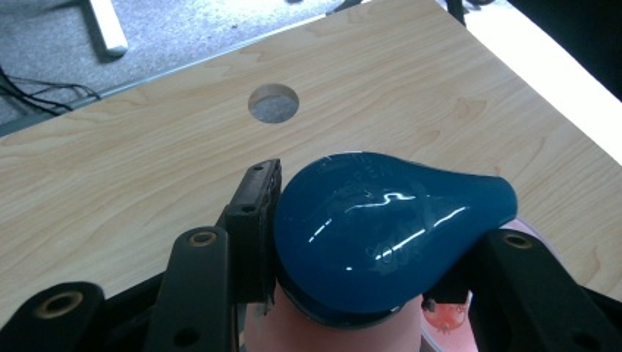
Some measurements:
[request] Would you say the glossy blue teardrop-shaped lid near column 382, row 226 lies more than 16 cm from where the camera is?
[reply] No
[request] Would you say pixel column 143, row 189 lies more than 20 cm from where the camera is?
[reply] Yes
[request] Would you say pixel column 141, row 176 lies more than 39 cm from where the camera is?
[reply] No
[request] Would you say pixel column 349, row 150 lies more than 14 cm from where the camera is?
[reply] Yes
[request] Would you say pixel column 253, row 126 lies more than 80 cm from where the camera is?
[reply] No
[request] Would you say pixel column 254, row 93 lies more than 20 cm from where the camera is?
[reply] Yes
